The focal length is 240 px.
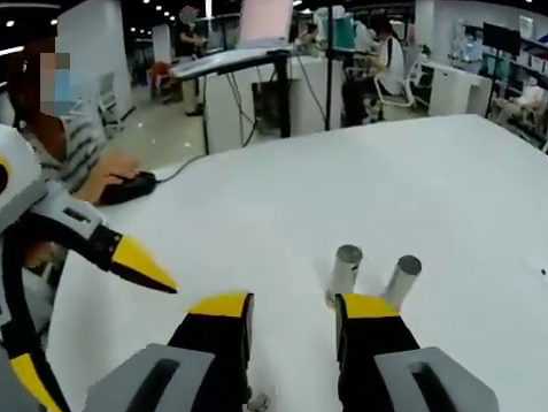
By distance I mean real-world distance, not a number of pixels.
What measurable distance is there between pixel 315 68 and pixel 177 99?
3296mm

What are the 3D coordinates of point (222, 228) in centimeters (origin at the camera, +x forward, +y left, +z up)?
(28.8, 6.2, -2.7)

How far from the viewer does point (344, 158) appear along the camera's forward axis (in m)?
0.402

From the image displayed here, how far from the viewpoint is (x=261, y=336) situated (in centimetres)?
18.2

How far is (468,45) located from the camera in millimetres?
2560

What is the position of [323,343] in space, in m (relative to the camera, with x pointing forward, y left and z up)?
(0.172, -0.038, -0.112)

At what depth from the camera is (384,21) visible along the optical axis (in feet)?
4.894

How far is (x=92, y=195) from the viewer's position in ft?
1.056

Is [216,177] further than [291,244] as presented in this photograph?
Yes

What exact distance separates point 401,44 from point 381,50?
0.650ft

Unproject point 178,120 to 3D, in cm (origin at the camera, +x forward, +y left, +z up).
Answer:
(317.3, 138.8, 120.6)

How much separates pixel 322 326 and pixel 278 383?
2.42 inches

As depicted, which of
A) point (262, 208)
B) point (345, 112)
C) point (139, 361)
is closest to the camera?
point (139, 361)

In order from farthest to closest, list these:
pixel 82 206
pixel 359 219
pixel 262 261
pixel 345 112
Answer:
pixel 345 112, pixel 359 219, pixel 262 261, pixel 82 206

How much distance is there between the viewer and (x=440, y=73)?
2228 mm

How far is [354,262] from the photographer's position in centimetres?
16.0

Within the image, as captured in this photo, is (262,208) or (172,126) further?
(172,126)

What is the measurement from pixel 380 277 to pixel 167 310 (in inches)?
8.16

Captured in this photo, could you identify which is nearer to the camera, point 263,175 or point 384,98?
point 263,175

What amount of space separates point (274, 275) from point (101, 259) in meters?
0.155

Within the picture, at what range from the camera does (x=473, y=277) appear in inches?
7.39

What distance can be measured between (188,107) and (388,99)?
2711 mm

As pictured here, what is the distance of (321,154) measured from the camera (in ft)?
1.368
